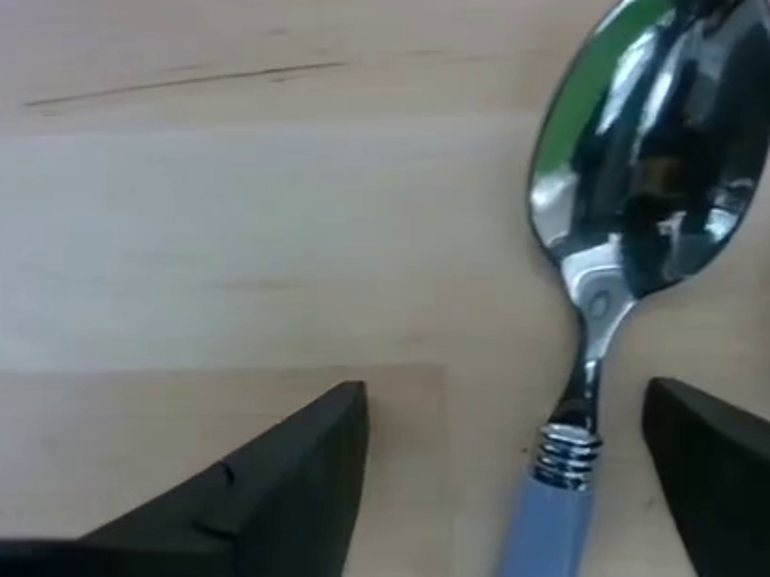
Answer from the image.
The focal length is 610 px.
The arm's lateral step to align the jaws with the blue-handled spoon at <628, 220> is 1.6 centimeters to the right.
